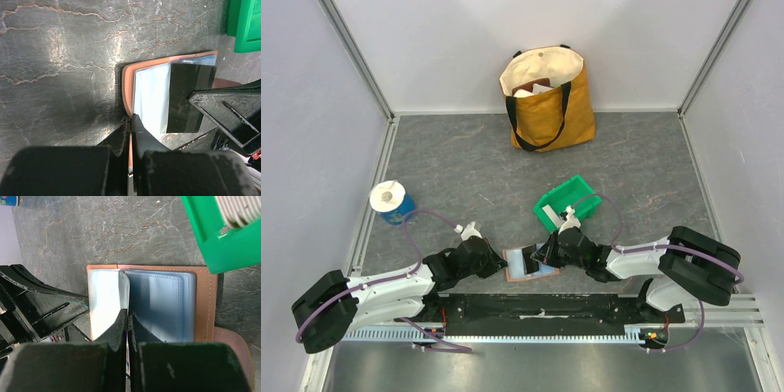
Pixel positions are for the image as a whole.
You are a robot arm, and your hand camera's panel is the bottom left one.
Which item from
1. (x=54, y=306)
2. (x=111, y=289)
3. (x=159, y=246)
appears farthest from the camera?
(x=54, y=306)

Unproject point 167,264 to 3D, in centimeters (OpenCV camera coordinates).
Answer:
(3.0, -2.4, 12.8)

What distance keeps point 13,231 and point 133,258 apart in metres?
0.56

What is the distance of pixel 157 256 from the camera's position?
13.3cm

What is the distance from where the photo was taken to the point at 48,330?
0.21 metres

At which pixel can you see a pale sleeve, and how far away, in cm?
(104, 298), 19.7 cm

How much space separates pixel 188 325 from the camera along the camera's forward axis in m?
0.12

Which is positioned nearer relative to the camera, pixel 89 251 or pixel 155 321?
pixel 155 321

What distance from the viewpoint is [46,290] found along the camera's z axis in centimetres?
20.2

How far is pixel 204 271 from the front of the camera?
106 mm

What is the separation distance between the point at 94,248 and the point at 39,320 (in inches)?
4.49

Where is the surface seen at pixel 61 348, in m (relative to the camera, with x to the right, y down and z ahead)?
(-0.014, 0.011, 0.034)

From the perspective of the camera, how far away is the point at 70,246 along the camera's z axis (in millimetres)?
243

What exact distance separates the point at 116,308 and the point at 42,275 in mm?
290

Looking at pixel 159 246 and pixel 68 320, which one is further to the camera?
pixel 68 320

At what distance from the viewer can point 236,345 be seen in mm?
102

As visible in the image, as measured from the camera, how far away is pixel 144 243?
0.457 ft

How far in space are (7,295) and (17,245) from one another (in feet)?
1.52
